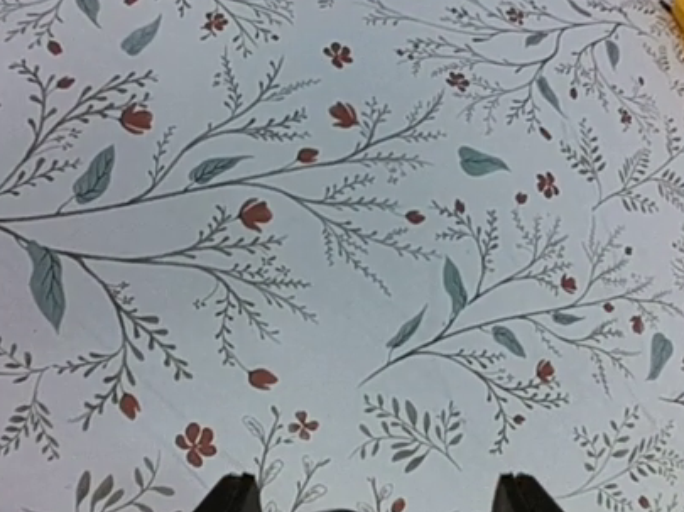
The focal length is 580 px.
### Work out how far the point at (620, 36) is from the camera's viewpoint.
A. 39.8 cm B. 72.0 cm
A

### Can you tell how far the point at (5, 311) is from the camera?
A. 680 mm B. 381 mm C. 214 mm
C

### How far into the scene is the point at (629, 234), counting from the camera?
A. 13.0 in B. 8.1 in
A

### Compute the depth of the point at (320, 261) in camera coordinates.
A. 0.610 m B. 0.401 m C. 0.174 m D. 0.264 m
D

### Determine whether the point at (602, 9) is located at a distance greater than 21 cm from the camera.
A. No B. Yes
B

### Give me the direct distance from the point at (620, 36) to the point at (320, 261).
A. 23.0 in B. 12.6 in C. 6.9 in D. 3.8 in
B

